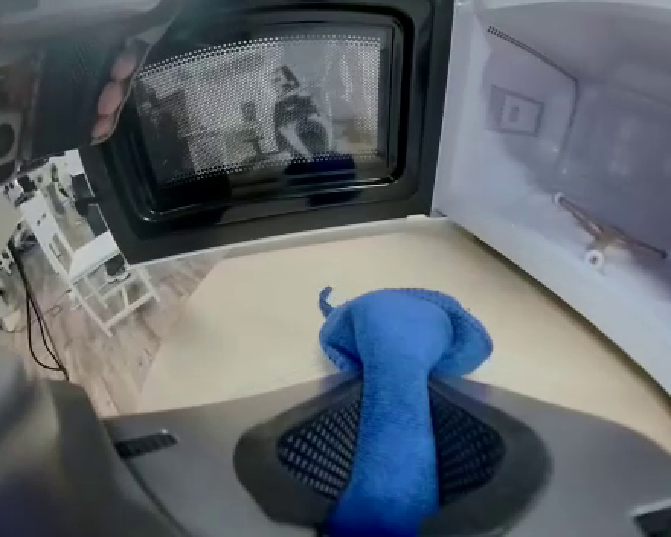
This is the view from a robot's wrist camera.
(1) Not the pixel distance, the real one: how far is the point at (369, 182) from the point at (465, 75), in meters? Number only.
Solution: 0.140
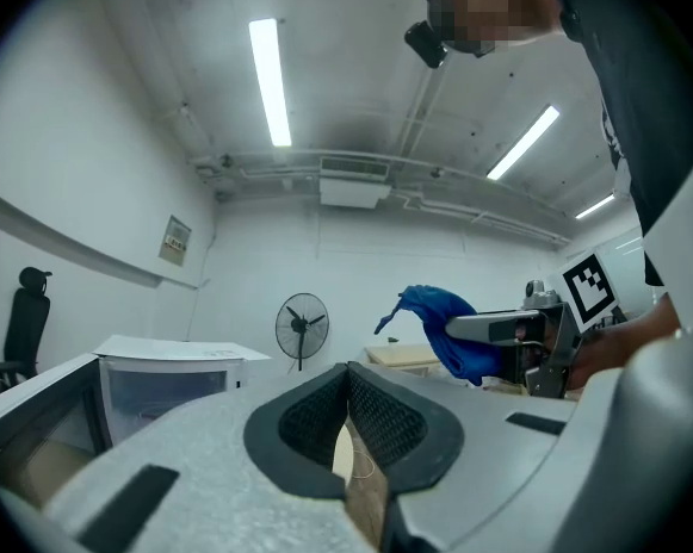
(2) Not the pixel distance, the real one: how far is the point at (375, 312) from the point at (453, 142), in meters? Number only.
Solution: 2.851
